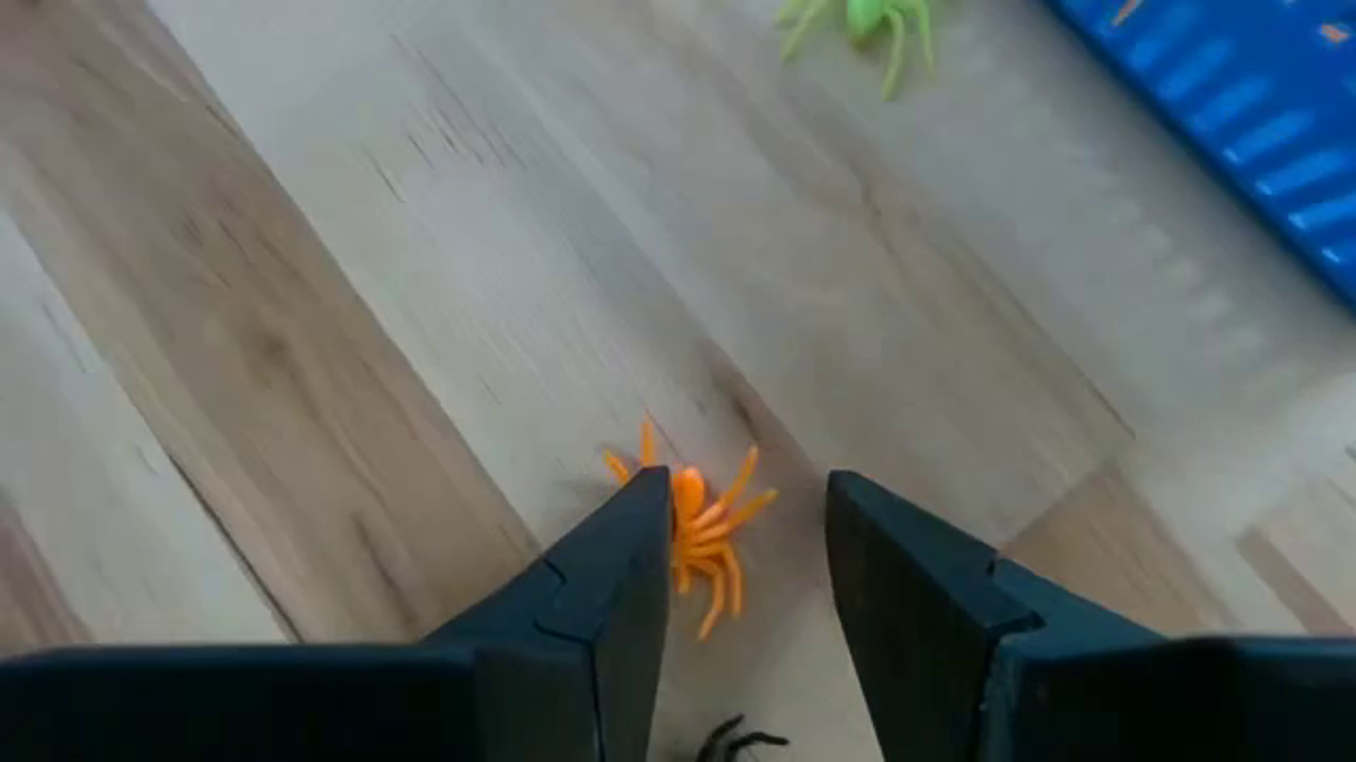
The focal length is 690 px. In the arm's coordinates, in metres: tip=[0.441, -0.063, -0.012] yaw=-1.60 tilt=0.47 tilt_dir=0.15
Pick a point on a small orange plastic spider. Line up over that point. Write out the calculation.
Small orange plastic spider: pixel (700, 532)
Going straight down, the gripper lands at: (756, 499)
Offset right in the picture ≈ -0.008 m
Offset up in the picture ≈ -0.004 m
Picture right, in the arm's axes = (cos(yaw), sin(yaw)) = (cos(-1.60), sin(-1.60)) = (-0.029, -1.000)
Picture up, in the arm's axes = (-sin(yaw), cos(yaw)) = (1.000, -0.029)
Move = offset right × picture right + offset up × picture up = -0.008 × (-0.029, -1.000) + (-0.004) × (1.000, -0.029) = (-0.004, 0.008) m
Goal = tip + move = (0.441, -0.063) + (-0.004, 0.008) = (0.437, -0.055) m
Length of the move = √((-0.004)² + 0.008²) = 0.009 m
Already lined up (within 0.02 m)? 0.009 < 0.02, so yes
